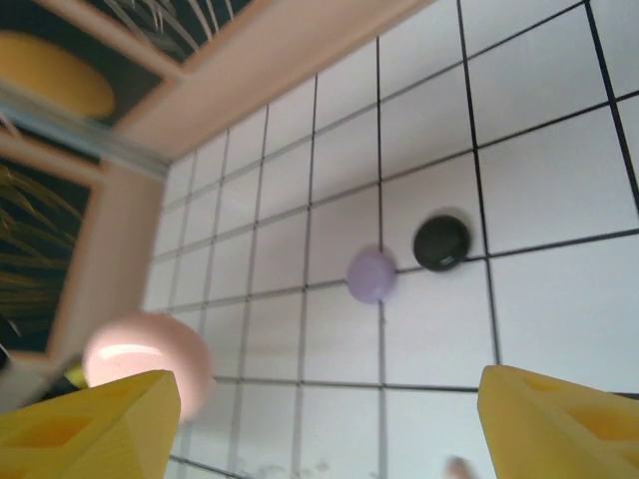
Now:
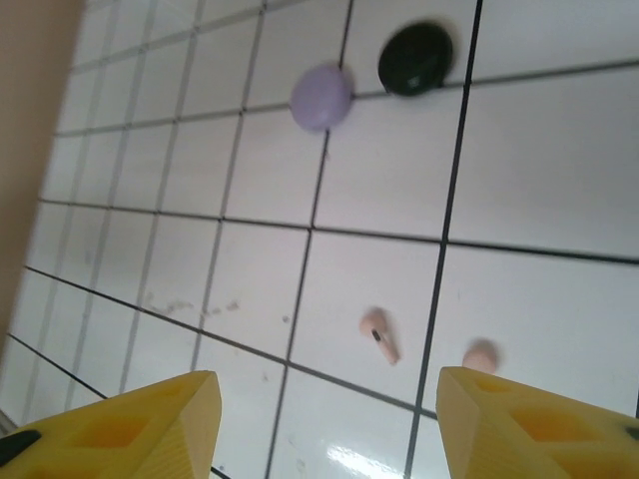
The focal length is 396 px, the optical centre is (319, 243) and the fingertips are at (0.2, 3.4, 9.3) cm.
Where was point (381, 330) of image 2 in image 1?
out of view
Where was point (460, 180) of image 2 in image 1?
[502, 334]
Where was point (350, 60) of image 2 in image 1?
[389, 243]
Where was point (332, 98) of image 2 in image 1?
[382, 276]
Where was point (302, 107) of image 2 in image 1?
[358, 284]
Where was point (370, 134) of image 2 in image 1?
[417, 301]
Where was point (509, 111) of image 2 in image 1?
[527, 276]
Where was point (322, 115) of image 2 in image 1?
[377, 290]
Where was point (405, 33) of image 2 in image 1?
[431, 223]
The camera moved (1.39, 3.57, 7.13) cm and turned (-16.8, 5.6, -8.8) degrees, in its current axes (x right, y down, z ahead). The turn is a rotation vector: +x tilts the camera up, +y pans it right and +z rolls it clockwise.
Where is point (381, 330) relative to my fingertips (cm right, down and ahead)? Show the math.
Match in image 1: out of view, so can't triangulate
Depth by eye: about 24.5 cm
Right of the camera = (x - centre x) * depth / focal length = (381 - 319) * 24.5 / 396 = 3.8 cm
Down from the camera = (y - centre y) * depth / focal length = (330 - 243) * 24.5 / 396 = 5.4 cm
From the fingertips = (right, down, depth) - fingertips = (3.8, 5.4, 24.5) - (0.2, 3.4, 9.3) = (3.6, 2.0, 15.2) cm
Between the fingers? no
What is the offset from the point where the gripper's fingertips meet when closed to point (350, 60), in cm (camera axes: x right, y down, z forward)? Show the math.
Match in image 1: (389, 243)
Lens distortion: small
Without the rotation = (389, 243) rotated by (16.8, -5.6, 8.8) degrees = (360, 133)
Disparity in y = 133 - 60 = 73 px
Pixels from centre = 133 - 243 = -110 px
Depth = (focal length * move down - pixels from centre * move ahead) / disparity = (396 * 3.57 - (-110) * 7.13) / 73 = (1413.72 - (-784.3)) / 73 = 2198.02 / 73 = 30.1 cm
Right of the camera = (x - centre x) * depth / focal length = (350 - 319) * 30.1 / 396 = 2.4 cm
Down from the camera = (y - centre y) * depth / focal length = (60 - 243) * 30.1 / 396 = -13.9 cm
From the fingertips = (right, down, depth) - fingertips = (2.4, -13.9, 30.1) - (0.2, 3.4, 9.3) = (2.2, -17.3, 20.8) cm
Between the fingers? no
